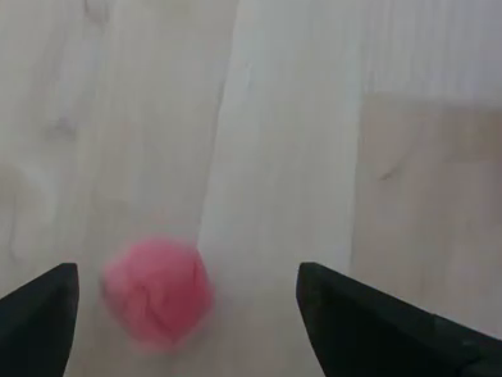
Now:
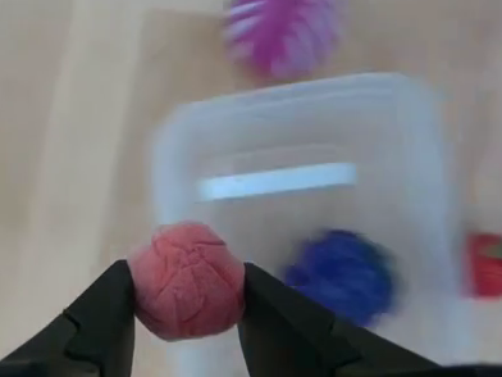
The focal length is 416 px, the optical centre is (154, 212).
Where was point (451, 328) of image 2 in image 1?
out of view
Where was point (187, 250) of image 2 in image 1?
moved
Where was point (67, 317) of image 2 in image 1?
on the gripper
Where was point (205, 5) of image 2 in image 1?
[474, 75]
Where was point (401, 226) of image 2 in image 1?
out of view
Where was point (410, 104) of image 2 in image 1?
out of view
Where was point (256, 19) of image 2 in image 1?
out of view
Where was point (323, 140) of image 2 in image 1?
out of view
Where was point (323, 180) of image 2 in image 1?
out of view
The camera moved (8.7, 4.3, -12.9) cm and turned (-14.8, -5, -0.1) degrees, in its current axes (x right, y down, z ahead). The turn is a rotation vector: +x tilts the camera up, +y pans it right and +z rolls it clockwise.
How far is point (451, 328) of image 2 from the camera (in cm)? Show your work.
Same point in image 1: out of view, so can't triangulate
Depth by eye ≈ 21.9 cm
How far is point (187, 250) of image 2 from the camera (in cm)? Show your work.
Same point in image 1: it moved, so can't triangulate
Depth by eye ≈ 9.6 cm
